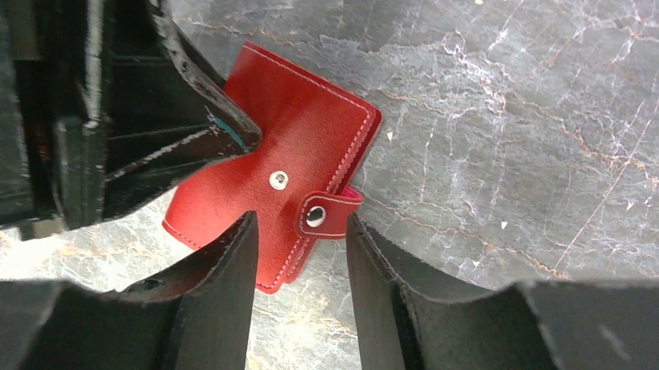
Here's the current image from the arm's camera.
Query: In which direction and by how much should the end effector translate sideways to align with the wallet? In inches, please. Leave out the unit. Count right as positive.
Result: -0.3
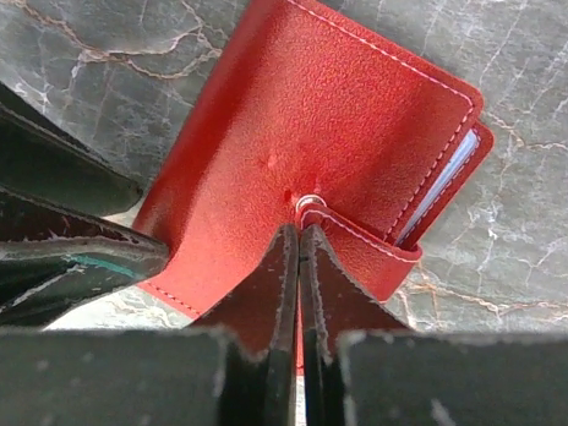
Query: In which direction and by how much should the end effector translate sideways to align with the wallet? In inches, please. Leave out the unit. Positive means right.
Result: 0.4
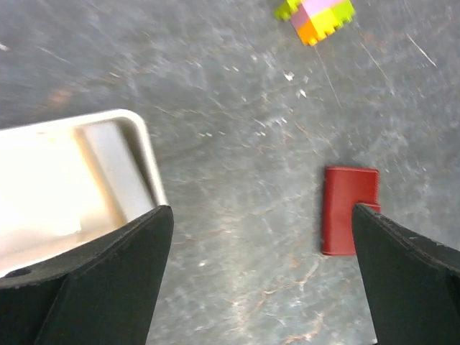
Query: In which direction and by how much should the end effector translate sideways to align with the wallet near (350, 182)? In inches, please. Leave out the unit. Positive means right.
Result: 4.1
